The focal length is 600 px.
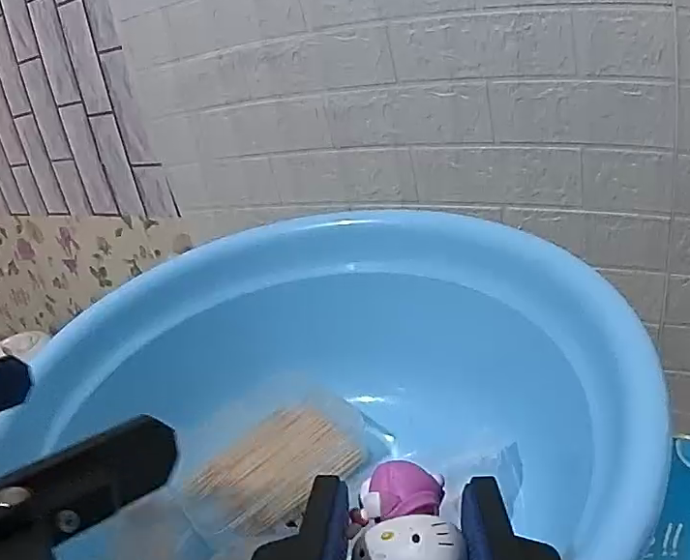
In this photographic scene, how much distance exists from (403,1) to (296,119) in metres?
0.21

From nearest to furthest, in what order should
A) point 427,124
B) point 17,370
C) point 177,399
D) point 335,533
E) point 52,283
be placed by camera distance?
point 335,533
point 17,370
point 177,399
point 427,124
point 52,283

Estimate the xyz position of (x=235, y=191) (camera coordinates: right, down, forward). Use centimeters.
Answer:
(-15.5, -12.7, 82.6)

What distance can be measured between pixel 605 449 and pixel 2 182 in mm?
1245

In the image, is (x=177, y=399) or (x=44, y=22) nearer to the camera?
(x=177, y=399)

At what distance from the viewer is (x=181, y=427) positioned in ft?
0.93

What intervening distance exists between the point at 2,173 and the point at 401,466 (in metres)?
1.22

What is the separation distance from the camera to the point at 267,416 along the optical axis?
29.7cm

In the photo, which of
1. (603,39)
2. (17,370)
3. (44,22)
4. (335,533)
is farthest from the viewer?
(44,22)

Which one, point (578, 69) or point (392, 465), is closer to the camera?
point (392, 465)

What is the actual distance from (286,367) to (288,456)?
0.05 metres

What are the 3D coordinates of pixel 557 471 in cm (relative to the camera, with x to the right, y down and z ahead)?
(7.7, 6.9, 19.7)

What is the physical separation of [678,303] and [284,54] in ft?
1.81

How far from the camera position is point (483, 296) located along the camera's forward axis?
255mm

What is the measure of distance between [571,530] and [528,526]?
0.173 feet

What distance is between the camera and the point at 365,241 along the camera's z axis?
290mm

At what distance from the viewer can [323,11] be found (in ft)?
2.03

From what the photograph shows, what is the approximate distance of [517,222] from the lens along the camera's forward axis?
66.8cm

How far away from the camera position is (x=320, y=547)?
9.0 centimetres

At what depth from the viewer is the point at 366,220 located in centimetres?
29.0

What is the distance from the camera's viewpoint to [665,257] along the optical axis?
0.60m

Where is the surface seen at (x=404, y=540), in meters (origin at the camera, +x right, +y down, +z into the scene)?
(0.010, 0.048, 0.101)

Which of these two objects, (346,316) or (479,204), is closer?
(346,316)
